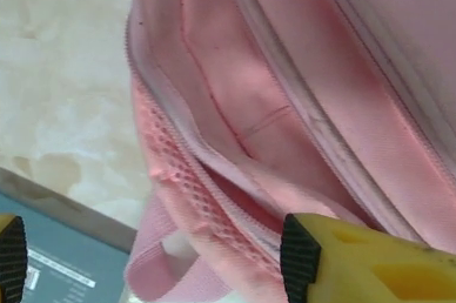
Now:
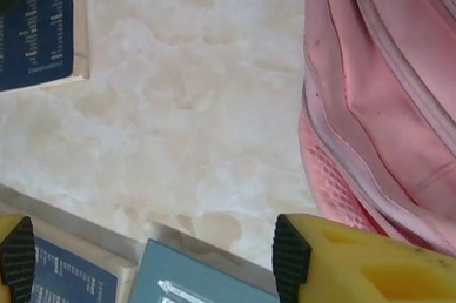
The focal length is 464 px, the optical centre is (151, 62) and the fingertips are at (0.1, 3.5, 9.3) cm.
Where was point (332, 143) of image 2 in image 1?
[151, 80]
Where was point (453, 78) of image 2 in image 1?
[295, 9]
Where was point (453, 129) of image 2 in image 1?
[288, 68]
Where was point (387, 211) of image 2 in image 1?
[204, 159]
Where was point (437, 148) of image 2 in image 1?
[274, 89]
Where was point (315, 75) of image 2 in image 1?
[141, 0]
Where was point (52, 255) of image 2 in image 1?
out of view
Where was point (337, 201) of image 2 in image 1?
[162, 146]
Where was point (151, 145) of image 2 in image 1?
out of view
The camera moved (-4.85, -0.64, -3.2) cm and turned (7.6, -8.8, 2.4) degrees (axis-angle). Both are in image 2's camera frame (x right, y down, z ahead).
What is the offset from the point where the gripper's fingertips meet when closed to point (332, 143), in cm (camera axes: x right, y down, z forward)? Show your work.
Same point in image 1: (151, 80)
Lens distortion: small
With the camera's turn undone = (151, 80) rotated by (-7.6, 8.8, -2.4) degrees = (226, 141)
Parallax in x = 226 - 332 = -106 px
Pixels from centre = 226 - 151 = 75 px
Depth = (focal length * move right - pixels from centre * move ahead) / parallax = (464 * (-4.85) - 75 * (-3.2)) / (-106) = (-2250.4 - (-240)) / (-106) = -2010.4 / (-106) = 19.0 cm
Right of the camera = (x - centre x) * depth / focal length = (332 - 151) * 19.0 / 464 = 7.4 cm
Down from the camera = (y - centre y) * depth / focal length = (143 - 62) * 19.0 / 464 = 3.3 cm
From the fingertips = (right, down, depth) - fingertips = (7.4, 3.3, 19.0) - (0.1, 3.5, 9.3) = (7.3, -0.2, 9.7) cm
Would the fingertips close on that exact spot? no
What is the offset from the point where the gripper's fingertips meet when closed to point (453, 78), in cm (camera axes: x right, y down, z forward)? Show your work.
Same point in image 1: (295, 9)
Lens distortion: small
With the camera's turn undone = (295, 9) rotated by (-7.6, 8.8, -2.4) degrees = (375, 62)
Parallax in x = 375 - 453 = -78 px
Pixels from centre = 375 - 151 = 224 px
Depth = (focal length * move right - pixels from centre * move ahead) / parallax = (464 * (-4.85) - 224 * (-3.2)) / (-78) = (-2250.4 - (-716.8)) / (-78) = -1533.6 / (-78) = 19.7 cm
Right of the camera = (x - centre x) * depth / focal length = (453 - 151) * 19.7 / 464 = 12.8 cm
Down from the camera = (y - centre y) * depth / focal length = (78 - 62) * 19.7 / 464 = 0.7 cm
From the fingertips = (right, down, depth) - fingertips = (12.8, 0.7, 19.7) - (0.1, 3.5, 9.3) = (12.7, -2.8, 10.4) cm
Would the fingertips close on that exact spot? no
